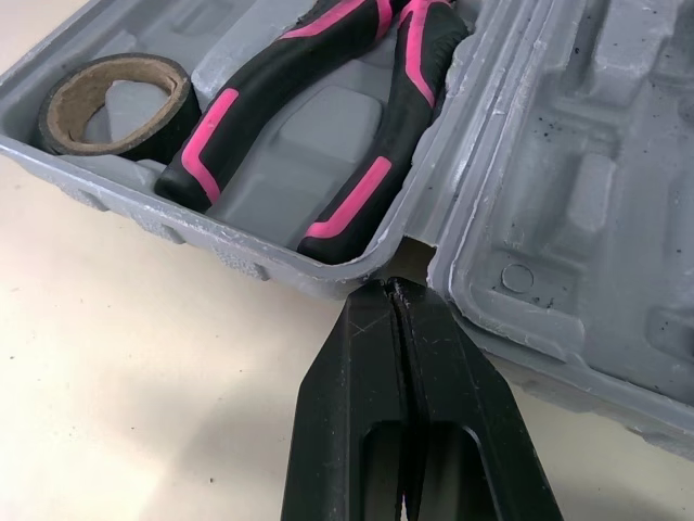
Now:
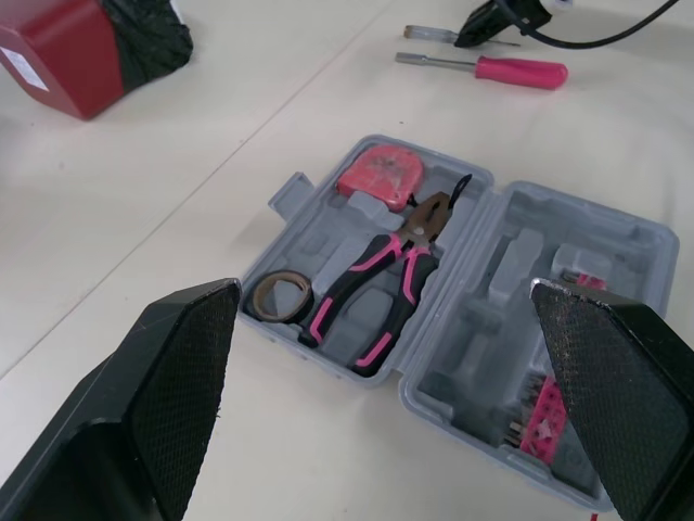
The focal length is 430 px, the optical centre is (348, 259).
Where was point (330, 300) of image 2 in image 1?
[232, 93]
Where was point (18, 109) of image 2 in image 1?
out of view
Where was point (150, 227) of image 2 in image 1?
out of view
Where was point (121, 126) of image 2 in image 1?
out of view
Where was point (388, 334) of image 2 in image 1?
[384, 161]
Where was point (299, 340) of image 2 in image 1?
[159, 189]
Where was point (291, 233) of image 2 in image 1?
out of view
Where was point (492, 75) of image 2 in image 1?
out of view
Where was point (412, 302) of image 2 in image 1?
[428, 97]
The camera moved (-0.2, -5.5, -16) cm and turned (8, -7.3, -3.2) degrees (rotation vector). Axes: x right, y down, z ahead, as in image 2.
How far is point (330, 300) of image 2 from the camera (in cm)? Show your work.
Same point in image 1: (232, 93)
Lens distortion: small
Corrected for the turn = (232, 93) rotated by (-8, 7.3, 3.2) degrees = (300, 158)
Disparity in y = 158 - 300 = -142 px
Pixels from centre = 158 - 259 = -101 px
Depth = (focal length * move down - pixels from centre * move ahead) / disparity = (430 * (-5.5) - (-101) * (-16)) / (-142) = (-2365 - 1616) / (-142) = -3981 / (-142) = 28.0 cm
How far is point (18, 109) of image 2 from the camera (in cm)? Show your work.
Same point in image 1: out of view, so can't triangulate
Estimated depth ≈ 50.9 cm
